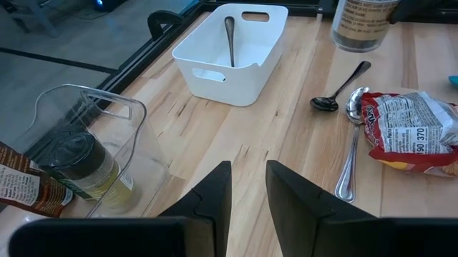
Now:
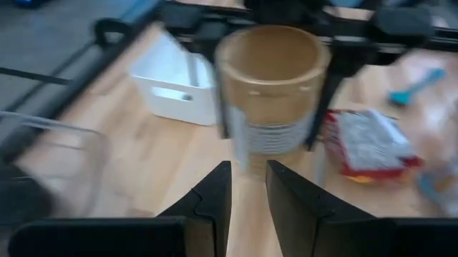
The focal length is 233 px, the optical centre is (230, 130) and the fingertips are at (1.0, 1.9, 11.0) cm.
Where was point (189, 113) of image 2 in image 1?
[225, 93]
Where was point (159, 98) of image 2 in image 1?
[199, 79]
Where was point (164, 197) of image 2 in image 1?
[196, 168]
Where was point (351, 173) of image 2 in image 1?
[386, 157]
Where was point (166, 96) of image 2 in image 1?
[205, 77]
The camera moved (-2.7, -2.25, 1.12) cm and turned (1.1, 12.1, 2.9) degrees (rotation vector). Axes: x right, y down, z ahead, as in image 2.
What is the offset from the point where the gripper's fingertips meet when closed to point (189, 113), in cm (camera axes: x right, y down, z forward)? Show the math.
Same point in image 1: (225, 93)
Lens distortion: small
With the camera's turn undone = (225, 93) rotated by (-1.1, -12.1, -2.9) degrees = (173, 98)
Parallax in x = 173 - 189 = -16 px
Pixels from centre = 173 - 230 = -57 px
Depth = (focal length * move right - pixels from centre * move ahead) / parallax = (233 * (-2.7) - (-57) * 1.12) / (-16) = (-629.1 - (-63.84)) / (-16) = -565.26 / (-16) = 35.3 cm
Right of the camera: about -6.1 cm
Down from the camera: about -2.7 cm
Offset = (right, down, depth) - fingertips = (-6.1, -2.7, 35.3) - (1.0, 1.9, 11.0) = (-7.1, -4.6, 24.3) cm
Between the fingers? no
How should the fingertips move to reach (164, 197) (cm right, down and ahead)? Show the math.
Same point in image 1: (196, 168)
Lens distortion: small
With the camera's turn undone = (196, 168) rotated by (-1.1, -12.1, -2.9) degrees = (145, 178)
Parallax in x = 145 - 164 = -19 px
Pixels from centre = 145 - 230 = -85 px
Depth = (focal length * move right - pixels from centre * move ahead) / parallax = (233 * (-2.7) - (-85) * 1.12) / (-19) = (-629.1 - (-95.2)) / (-19) = -533.9 / (-19) = 28.1 cm
Right of the camera = (x - centre x) * depth / focal length = (164 - 230) * 28.1 / 233 = -8.0 cm
Down from the camera = (y - centre y) * depth / focal length = (197 - 130) * 28.1 / 233 = 8.1 cm
Offset = (right, down, depth) - fingertips = (-8.0, 8.1, 28.1) - (1.0, 1.9, 11.0) = (-9.0, 6.2, 17.1) cm
Between the fingers? no
